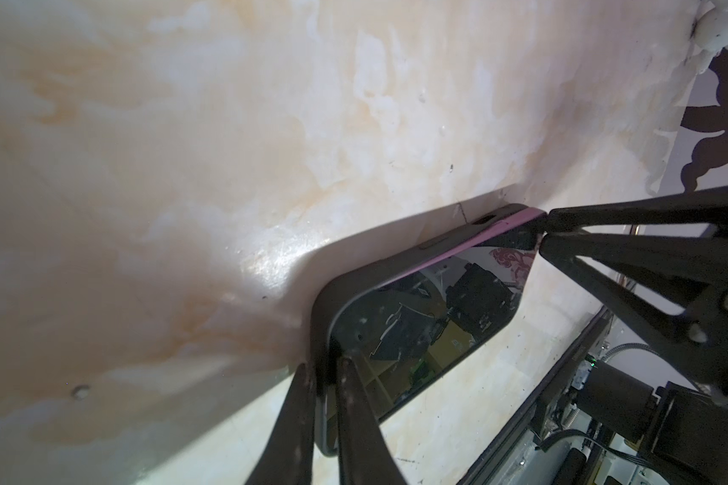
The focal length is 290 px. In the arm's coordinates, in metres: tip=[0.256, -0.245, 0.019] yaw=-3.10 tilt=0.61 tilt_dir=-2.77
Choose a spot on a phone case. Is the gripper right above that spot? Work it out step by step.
Phone case: at (320, 323)
Spot straight below the gripper: (321, 383)
Offset right in the image ≈ 0.001 m
Offset up in the image ≈ 0.020 m
Image right, in the arm's axes = (cos(yaw), sin(yaw)) = (cos(-3.10), sin(-3.10)) = (-0.999, -0.042)
Image up, in the arm's axes = (-sin(yaw), cos(yaw)) = (0.042, -0.999)
Move = offset right × image right + offset up × image up = 0.001 × (-0.999, -0.042) + 0.020 × (0.042, -0.999) = (0.000, -0.020) m
Target = tip + move = (0.256, -0.245) + (0.000, -0.020) = (0.256, -0.265) m
Length of the move = √(0.000² + (-0.020)²) = 0.02000 m
Lined up (within 0.02 m)? 0.02000 ≥ 0.02, so no
